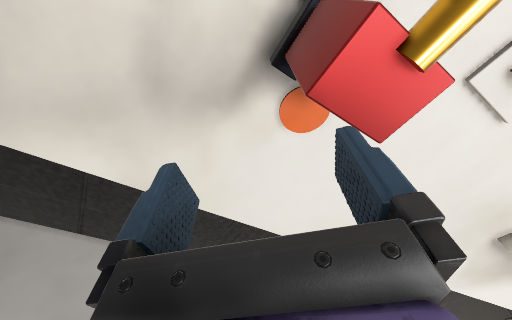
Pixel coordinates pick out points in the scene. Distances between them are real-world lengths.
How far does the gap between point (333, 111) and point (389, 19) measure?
0.187 feet

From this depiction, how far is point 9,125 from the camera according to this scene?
0.29 meters

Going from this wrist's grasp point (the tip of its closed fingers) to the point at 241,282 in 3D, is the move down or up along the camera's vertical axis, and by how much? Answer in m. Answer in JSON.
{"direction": "down", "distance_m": 0.028}

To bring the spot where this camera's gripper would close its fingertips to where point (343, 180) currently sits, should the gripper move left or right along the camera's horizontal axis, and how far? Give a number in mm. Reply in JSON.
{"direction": "right", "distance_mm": 48}

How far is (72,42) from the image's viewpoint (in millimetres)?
228

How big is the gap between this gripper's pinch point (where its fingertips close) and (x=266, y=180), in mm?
245

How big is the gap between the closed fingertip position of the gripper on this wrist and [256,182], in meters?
0.25

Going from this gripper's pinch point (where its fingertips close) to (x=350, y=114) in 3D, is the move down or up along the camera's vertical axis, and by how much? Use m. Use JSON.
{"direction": "up", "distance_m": 0.038}

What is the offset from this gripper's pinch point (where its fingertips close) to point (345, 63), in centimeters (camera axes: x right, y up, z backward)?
(5.3, 6.5, 0.5)

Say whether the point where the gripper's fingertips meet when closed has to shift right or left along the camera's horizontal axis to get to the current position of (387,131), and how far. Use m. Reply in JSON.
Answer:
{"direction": "right", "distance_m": 0.099}

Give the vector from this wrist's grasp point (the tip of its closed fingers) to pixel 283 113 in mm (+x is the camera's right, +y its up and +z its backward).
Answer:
(36, 70, -154)

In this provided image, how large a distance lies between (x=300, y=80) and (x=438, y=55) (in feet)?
0.26

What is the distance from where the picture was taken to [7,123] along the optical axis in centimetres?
28.8

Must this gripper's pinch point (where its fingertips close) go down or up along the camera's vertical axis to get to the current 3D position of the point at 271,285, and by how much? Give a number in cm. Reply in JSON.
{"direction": "down", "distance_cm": 2.8}

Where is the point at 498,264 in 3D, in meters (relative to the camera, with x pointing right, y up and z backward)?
(0.744, -0.321, -0.632)

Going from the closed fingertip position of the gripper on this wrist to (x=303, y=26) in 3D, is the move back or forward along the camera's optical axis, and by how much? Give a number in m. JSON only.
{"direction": "forward", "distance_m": 0.071}

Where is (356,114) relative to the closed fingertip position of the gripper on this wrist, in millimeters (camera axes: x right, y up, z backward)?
(71, 39, -17)

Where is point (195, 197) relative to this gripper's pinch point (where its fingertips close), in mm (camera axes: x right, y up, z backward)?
(-43, -20, -10)

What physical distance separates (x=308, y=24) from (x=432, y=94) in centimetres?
11.9

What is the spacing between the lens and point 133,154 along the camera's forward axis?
0.33 m
